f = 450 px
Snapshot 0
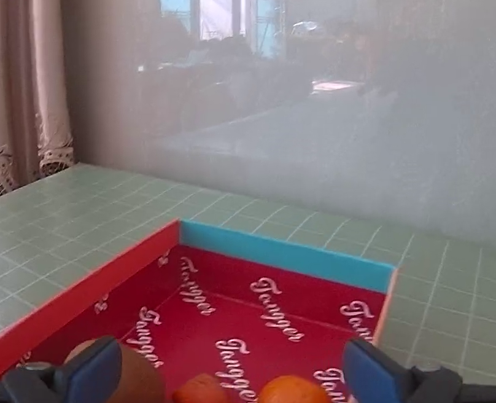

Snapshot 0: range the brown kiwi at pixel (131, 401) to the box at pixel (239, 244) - 153 millimeters
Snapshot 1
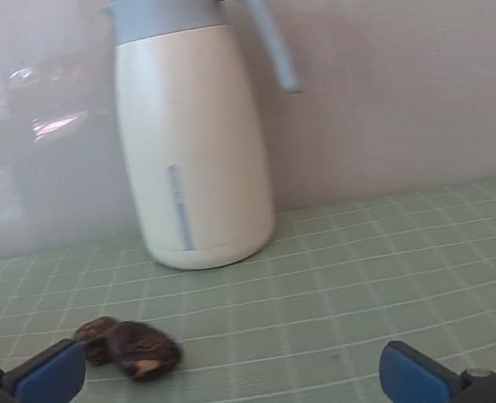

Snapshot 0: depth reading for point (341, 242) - 431 millimeters
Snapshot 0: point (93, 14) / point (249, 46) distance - 284 millimeters
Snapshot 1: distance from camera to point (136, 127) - 379 millimeters
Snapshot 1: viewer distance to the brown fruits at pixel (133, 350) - 268 millimeters
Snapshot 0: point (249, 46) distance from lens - 535 millimeters
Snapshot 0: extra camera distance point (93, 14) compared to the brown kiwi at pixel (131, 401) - 455 millimeters
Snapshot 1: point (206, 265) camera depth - 398 millimeters
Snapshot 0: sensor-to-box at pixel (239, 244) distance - 323 millimeters
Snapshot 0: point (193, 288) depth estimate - 347 millimeters
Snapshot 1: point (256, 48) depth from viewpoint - 455 millimeters
